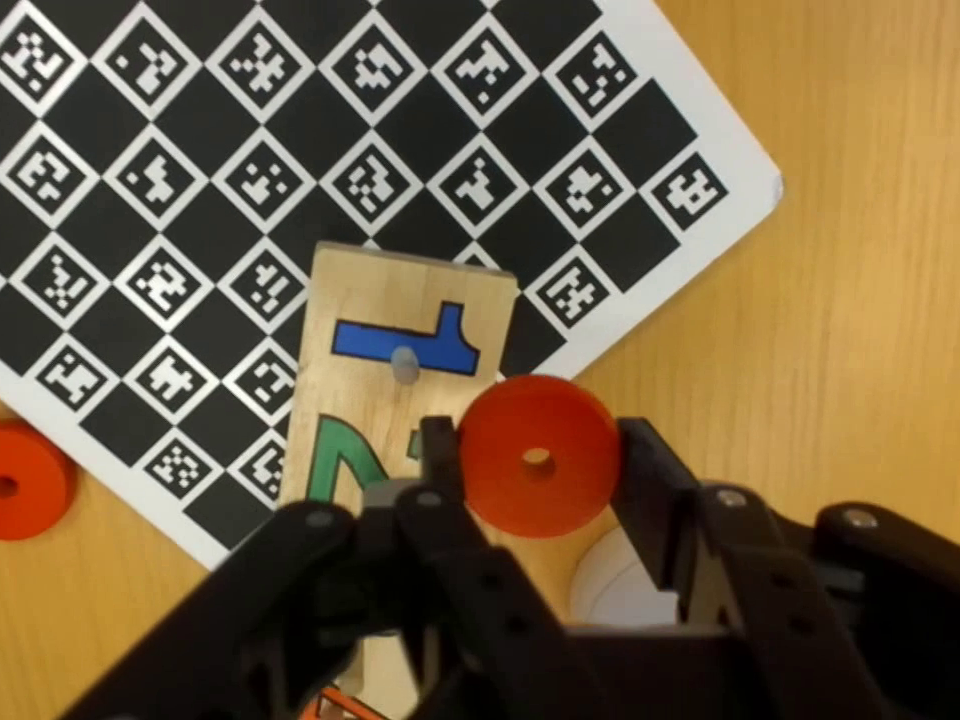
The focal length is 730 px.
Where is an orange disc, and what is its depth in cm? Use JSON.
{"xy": [518, 478], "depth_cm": 16.0}
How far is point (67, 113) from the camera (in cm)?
18.6
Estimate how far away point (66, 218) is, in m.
0.195
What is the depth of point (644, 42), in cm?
18.3
